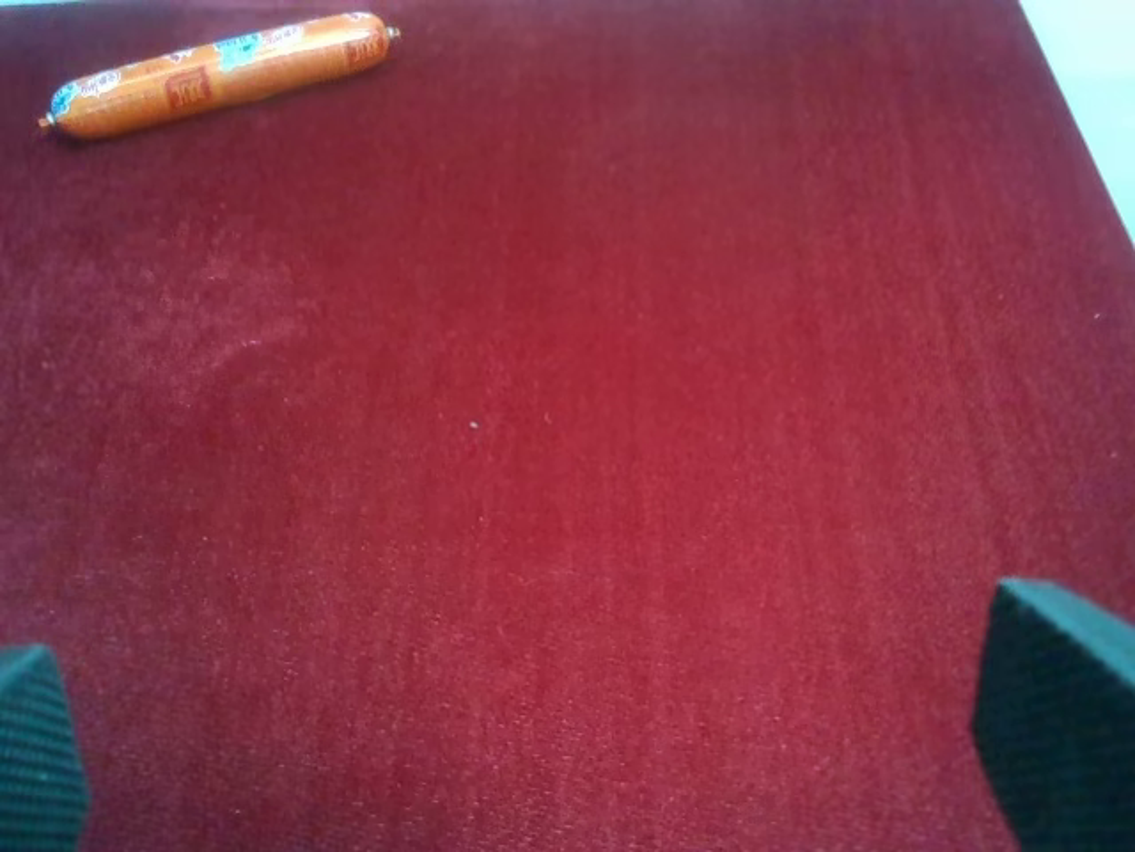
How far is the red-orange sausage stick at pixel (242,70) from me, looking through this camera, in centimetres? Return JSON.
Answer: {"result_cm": 54.7}
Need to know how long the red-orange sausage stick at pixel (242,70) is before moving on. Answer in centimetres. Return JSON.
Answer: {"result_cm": 18.1}
